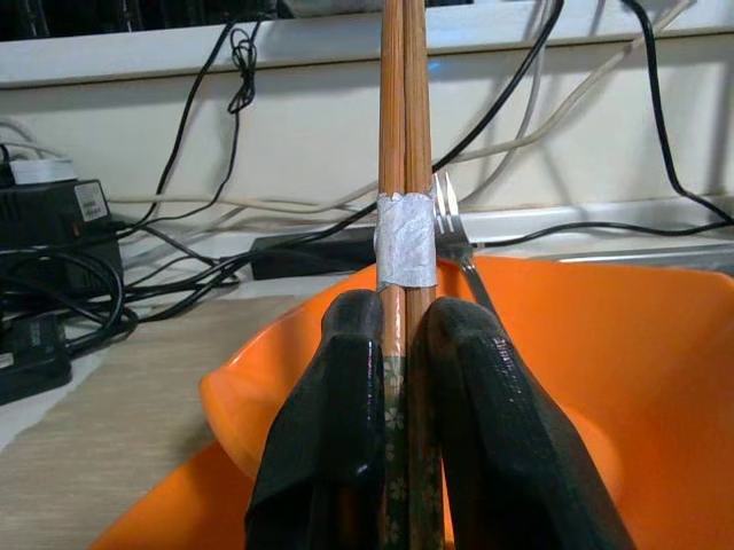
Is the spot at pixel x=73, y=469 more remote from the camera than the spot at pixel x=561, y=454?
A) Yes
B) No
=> A) Yes
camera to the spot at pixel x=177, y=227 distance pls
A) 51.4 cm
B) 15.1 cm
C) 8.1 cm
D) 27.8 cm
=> A) 51.4 cm
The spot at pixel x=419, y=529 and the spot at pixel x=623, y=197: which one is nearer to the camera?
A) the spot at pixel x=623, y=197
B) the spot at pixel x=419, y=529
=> B) the spot at pixel x=419, y=529
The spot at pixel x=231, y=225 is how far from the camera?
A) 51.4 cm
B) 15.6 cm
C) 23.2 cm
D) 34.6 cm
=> A) 51.4 cm
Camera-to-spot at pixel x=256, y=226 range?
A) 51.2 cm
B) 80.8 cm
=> A) 51.2 cm
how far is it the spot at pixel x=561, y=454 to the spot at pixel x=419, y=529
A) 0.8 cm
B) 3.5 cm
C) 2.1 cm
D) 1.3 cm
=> B) 3.5 cm
